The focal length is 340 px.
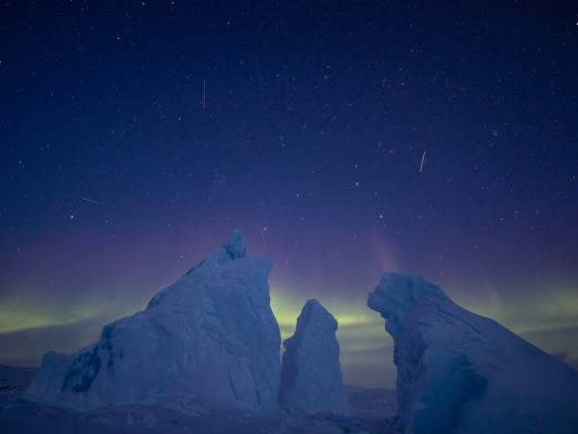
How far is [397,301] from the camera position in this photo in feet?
82.1

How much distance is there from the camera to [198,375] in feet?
71.8

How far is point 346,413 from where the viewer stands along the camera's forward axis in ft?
103

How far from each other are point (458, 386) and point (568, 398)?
4.19m

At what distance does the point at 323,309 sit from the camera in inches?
1359

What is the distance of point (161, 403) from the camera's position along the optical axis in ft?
63.1

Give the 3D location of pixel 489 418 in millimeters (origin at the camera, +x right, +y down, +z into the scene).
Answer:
(8047, 8142, 13741)

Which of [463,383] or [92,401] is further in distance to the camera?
[92,401]

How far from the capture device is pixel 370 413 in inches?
1509

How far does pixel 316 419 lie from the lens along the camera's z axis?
885 inches

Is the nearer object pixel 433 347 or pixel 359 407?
pixel 433 347

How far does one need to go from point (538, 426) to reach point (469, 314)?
25.7 ft

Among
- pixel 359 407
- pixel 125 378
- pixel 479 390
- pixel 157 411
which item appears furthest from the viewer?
pixel 359 407

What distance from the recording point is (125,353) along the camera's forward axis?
21.8 metres

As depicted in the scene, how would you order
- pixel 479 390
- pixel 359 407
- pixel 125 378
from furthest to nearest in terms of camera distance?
pixel 359 407 > pixel 125 378 > pixel 479 390

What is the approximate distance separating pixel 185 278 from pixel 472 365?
68.9 feet

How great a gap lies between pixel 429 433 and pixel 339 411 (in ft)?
58.7

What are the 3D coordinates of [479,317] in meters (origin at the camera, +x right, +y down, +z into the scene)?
(11.12, 5.95, 19.99)

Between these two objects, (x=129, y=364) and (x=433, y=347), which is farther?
(x=129, y=364)

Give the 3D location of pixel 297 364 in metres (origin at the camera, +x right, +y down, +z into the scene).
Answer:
(0.77, 13.59, 31.08)

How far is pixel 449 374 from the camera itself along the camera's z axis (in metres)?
16.6

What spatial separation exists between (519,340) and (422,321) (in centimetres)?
472

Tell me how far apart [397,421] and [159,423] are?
14338 millimetres
